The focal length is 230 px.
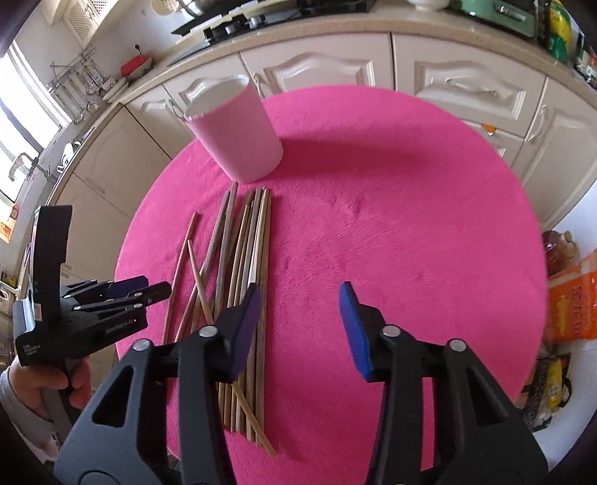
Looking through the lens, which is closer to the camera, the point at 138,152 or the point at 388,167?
the point at 388,167

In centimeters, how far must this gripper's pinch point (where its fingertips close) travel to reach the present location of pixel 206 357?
7.2

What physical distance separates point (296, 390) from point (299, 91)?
1.389 ft

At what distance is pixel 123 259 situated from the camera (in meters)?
0.285

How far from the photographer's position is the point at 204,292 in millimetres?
208

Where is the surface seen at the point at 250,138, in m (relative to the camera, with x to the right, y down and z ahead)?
(-0.052, -0.095, 0.224)

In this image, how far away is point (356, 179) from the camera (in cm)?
23.0

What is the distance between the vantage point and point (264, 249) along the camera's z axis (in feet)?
0.713

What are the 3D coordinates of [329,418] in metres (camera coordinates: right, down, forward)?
(0.023, 0.148, 0.134)

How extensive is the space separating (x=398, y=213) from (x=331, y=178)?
0.266 ft

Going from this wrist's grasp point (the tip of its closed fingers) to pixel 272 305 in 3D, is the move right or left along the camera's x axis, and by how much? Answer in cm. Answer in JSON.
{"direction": "left", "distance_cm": 2.5}

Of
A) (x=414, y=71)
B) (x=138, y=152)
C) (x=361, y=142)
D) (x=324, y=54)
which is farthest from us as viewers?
(x=138, y=152)

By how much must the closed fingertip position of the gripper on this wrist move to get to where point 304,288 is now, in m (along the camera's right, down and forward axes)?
(0.003, 0.014, 0.063)

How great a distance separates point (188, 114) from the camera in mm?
204

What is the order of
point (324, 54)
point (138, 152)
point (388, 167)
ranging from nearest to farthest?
point (388, 167) < point (324, 54) < point (138, 152)

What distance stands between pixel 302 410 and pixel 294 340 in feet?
0.205

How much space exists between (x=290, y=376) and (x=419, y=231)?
0.549 feet

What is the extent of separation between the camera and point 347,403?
13.7cm

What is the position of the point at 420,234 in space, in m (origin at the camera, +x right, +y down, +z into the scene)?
(0.107, 0.004, 0.185)

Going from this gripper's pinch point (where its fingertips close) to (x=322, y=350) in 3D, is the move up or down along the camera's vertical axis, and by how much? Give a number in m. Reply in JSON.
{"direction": "down", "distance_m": 0.059}

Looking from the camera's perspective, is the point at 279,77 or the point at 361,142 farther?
the point at 279,77

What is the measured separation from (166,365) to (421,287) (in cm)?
18.0

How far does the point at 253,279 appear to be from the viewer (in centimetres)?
20.2

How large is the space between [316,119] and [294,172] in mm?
102

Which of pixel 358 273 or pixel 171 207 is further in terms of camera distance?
pixel 171 207

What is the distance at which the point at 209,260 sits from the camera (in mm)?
225

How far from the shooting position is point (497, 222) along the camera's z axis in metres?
0.164
